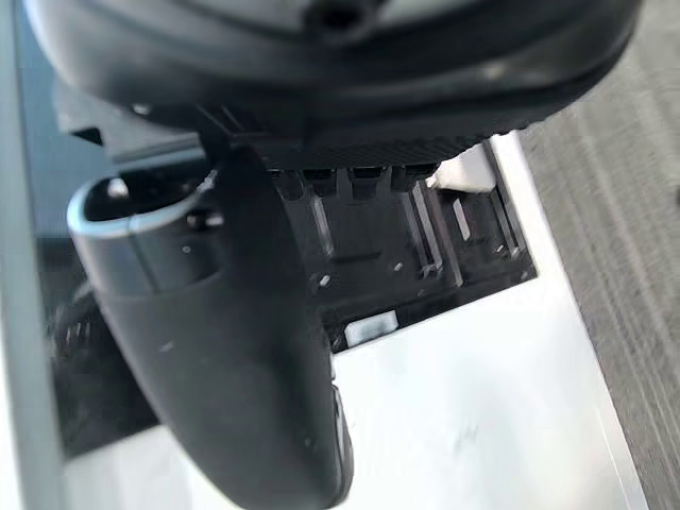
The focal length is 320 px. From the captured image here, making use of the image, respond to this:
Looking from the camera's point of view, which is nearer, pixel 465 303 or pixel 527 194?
pixel 465 303

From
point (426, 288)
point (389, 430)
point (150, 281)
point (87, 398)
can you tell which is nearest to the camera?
point (150, 281)

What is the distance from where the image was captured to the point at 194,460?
5.9 centimetres

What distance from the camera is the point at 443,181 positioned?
1.274 ft

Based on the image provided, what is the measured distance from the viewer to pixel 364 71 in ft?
0.14

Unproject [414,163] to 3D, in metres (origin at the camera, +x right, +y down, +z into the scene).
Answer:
(0.019, -0.026, 0.087)

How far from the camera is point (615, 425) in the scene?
1.780 feet

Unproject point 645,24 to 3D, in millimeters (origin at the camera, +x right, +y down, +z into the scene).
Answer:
(471, -368, 484)

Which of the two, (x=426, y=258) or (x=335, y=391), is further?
(x=426, y=258)

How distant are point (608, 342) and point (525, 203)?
0.934ft

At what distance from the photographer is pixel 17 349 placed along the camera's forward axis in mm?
120

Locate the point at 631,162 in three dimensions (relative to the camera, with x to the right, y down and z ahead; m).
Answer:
(0.468, -0.160, 0.520)

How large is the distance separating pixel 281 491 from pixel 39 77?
0.21 m

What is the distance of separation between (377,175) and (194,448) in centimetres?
8.9

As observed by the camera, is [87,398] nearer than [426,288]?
Yes

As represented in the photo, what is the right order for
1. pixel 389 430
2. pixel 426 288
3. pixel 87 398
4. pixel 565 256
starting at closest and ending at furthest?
pixel 87 398, pixel 389 430, pixel 426 288, pixel 565 256

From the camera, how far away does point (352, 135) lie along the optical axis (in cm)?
5.4

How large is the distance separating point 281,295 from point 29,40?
0.21 meters

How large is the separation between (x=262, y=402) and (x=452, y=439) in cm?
28.7

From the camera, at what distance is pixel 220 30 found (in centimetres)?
3.7

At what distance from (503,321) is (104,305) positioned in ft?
1.43

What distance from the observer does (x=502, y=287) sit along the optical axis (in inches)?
17.17

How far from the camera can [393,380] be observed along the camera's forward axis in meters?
0.26
